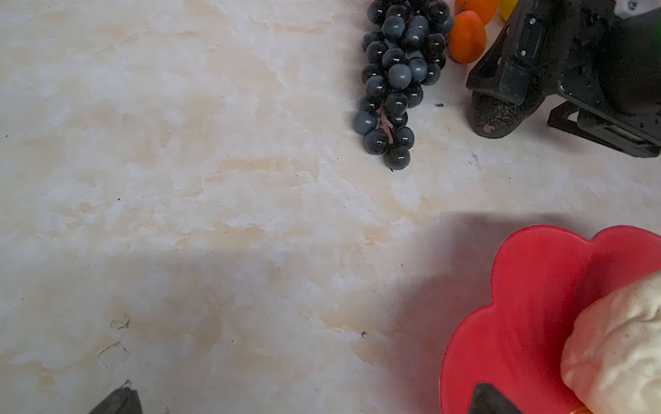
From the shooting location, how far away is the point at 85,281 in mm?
203

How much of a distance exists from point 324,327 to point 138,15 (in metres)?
0.281

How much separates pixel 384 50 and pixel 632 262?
8.60 inches

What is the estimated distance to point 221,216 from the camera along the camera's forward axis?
24.2 centimetres

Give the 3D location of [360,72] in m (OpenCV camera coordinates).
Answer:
(0.025, -0.113, 0.334)

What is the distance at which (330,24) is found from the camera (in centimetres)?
35.3

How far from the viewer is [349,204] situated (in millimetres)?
272

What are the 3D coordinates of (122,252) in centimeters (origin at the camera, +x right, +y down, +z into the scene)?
(-12.7, 2.5, 21.5)

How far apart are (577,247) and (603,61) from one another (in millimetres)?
111

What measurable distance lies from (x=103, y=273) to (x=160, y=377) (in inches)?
2.61

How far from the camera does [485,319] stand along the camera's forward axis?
207 millimetres

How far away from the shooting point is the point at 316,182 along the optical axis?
0.895 ft

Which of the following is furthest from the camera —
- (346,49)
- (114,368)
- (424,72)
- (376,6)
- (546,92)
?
(346,49)

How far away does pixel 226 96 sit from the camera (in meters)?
0.286

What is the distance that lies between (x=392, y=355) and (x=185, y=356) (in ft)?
0.402

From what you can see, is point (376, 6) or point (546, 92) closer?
point (546, 92)

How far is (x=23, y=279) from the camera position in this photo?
0.639ft

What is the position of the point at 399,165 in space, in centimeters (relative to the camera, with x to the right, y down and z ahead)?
(5.1, -3.0, 28.6)

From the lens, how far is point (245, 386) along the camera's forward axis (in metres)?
0.203

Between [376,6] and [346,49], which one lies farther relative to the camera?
[346,49]

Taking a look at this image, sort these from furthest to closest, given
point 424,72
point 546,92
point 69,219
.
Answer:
point 424,72 > point 546,92 > point 69,219

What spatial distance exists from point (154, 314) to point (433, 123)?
0.258 meters

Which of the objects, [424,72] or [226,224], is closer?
[226,224]
